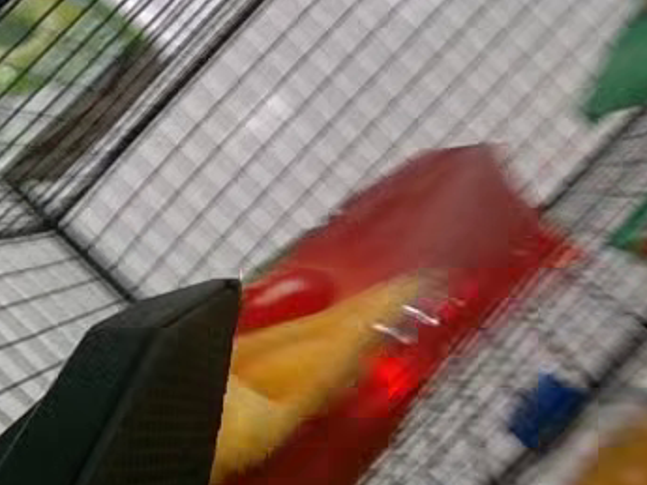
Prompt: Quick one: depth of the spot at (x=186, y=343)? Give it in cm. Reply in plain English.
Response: Looking through the camera, the spot at (x=186, y=343) is about 8.6 centimetres away.

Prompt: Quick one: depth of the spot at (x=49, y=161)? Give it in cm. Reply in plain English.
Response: Looking through the camera, the spot at (x=49, y=161) is about 31.8 centimetres away.

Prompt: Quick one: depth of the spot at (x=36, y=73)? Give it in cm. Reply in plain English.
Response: Looking through the camera, the spot at (x=36, y=73) is about 28.3 centimetres away.

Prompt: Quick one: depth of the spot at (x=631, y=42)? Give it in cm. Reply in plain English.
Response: Looking through the camera, the spot at (x=631, y=42) is about 27.6 centimetres away.

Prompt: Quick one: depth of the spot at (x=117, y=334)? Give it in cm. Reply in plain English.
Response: Looking through the camera, the spot at (x=117, y=334) is about 8.1 centimetres away.

